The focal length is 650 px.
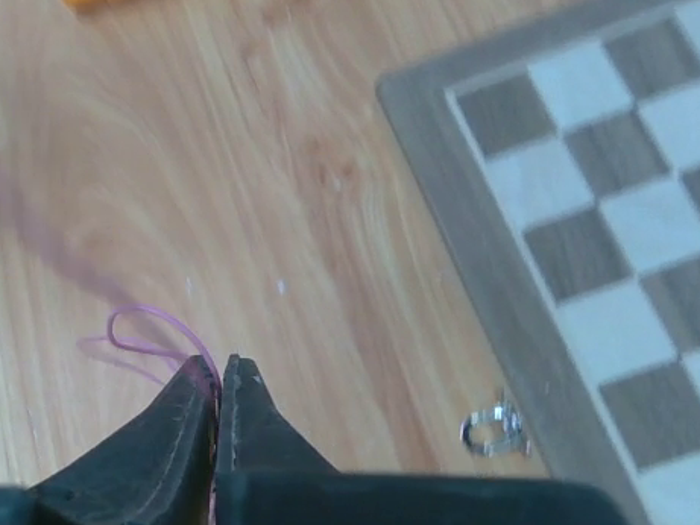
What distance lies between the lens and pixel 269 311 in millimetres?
271

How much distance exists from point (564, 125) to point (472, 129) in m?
0.034

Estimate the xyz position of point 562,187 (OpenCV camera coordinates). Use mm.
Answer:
(78, -28, 262)

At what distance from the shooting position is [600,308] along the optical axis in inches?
9.78

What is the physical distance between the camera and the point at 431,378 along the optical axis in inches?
10.39

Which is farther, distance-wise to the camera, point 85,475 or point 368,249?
point 368,249

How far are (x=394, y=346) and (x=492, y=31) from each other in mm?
151

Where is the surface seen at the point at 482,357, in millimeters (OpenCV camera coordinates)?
(51, 38, 267)

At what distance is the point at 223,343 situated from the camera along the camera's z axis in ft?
0.875

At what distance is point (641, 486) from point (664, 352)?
47 mm

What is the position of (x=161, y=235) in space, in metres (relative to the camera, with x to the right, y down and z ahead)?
(-0.083, -0.012, 0.281)

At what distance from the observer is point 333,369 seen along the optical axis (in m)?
0.264

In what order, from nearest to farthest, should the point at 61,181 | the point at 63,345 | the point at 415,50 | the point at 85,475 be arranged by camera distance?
1. the point at 85,475
2. the point at 63,345
3. the point at 61,181
4. the point at 415,50

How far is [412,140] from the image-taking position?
0.268 m

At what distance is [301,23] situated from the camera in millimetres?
313

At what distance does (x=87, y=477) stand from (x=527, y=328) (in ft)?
0.644

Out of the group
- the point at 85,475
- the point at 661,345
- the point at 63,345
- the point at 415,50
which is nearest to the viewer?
the point at 85,475

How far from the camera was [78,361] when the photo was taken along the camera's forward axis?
0.863 ft

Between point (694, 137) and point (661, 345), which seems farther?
point (694, 137)

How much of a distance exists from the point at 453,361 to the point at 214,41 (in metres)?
0.184

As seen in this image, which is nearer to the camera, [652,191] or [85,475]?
[85,475]

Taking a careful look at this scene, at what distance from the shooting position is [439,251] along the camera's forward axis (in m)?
0.280

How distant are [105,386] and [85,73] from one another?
0.504ft
